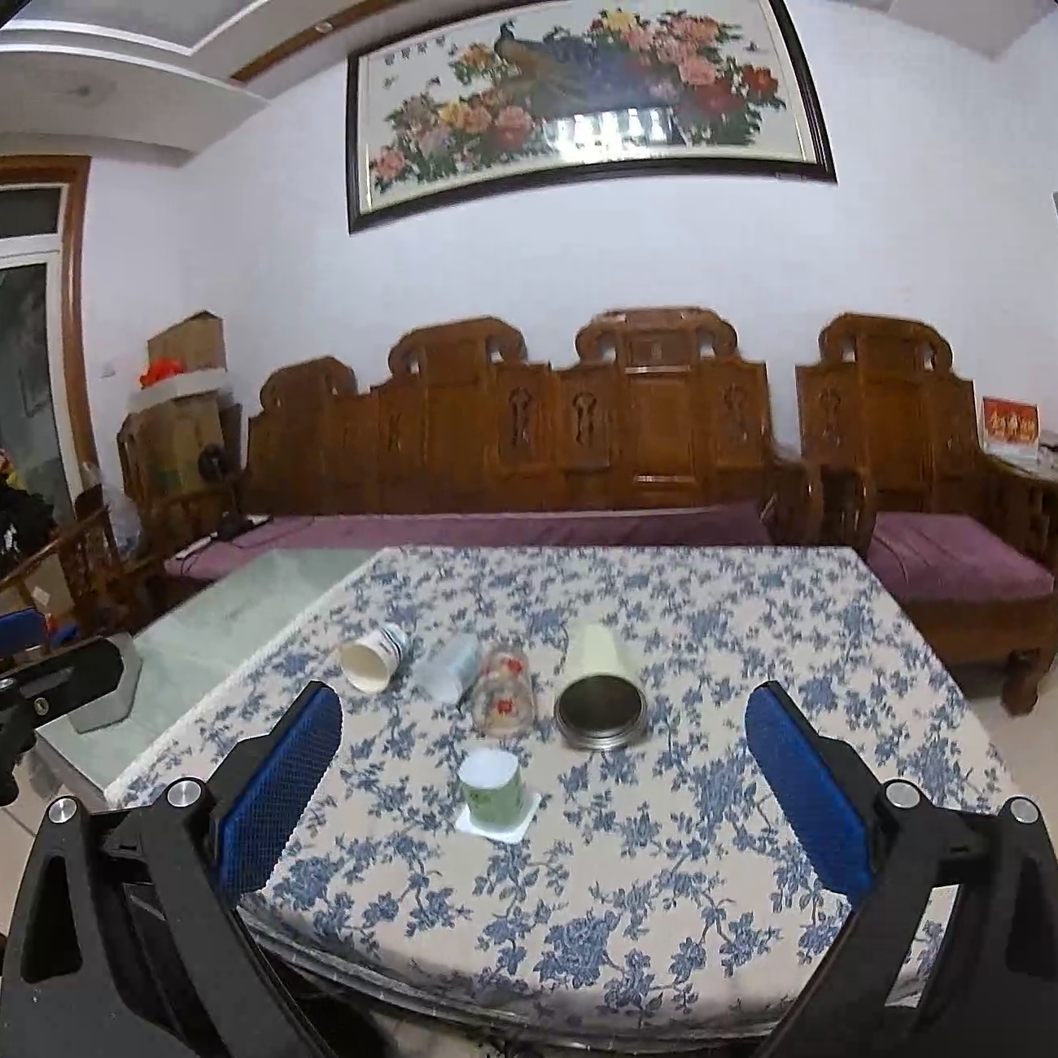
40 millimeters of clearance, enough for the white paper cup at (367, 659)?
no
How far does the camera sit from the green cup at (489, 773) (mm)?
375 millimeters
